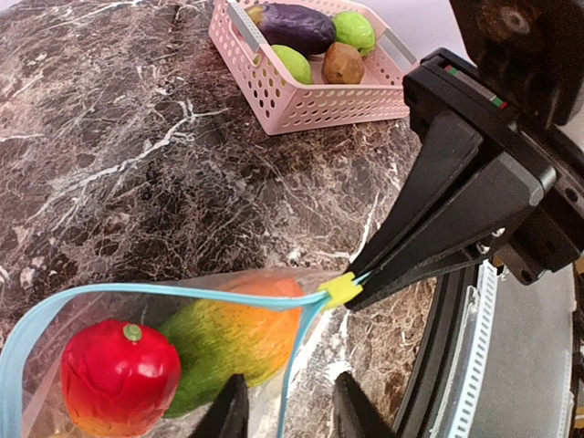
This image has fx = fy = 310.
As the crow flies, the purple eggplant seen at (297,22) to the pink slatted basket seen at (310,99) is sixteen centimetres.
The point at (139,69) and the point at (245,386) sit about thirty-four centimetres from each other.
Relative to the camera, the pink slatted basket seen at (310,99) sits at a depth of twenty-eight centimetres.
